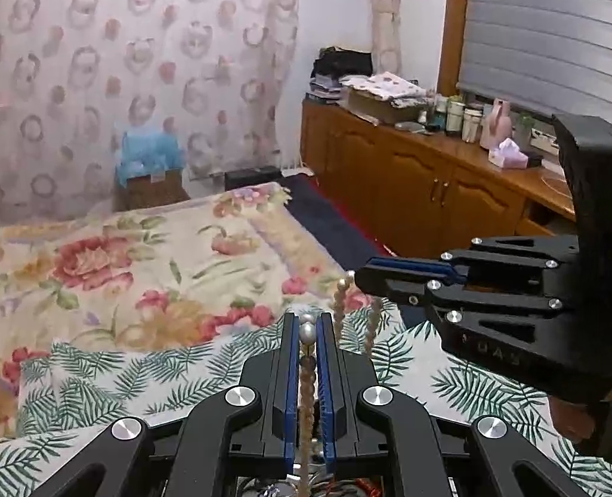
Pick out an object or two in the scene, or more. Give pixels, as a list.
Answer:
- cream pearl bead necklace [307, 400]
- red cord bracelet [350, 496]

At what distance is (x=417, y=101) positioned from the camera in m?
1.633

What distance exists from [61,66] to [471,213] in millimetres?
2033

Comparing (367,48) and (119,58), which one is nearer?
(119,58)

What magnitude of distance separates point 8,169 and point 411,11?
241.1 centimetres

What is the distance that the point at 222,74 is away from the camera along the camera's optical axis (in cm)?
183.8

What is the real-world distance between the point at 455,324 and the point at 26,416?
764mm

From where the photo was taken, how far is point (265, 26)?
1.796 metres

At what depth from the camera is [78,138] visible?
1.595 meters

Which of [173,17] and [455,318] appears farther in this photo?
[173,17]

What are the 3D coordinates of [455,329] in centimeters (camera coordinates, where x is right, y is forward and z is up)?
(6.5, 14.8, -3.6)

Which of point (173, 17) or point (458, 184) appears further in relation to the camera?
point (173, 17)

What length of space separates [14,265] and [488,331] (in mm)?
1249

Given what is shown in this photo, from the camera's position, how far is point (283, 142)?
2257 mm

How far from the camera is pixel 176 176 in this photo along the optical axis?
1.804 meters

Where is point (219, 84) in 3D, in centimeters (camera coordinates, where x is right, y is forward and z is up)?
(-48.5, 185.7, 90.7)

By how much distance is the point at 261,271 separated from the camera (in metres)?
1.039

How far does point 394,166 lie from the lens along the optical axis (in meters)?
1.684
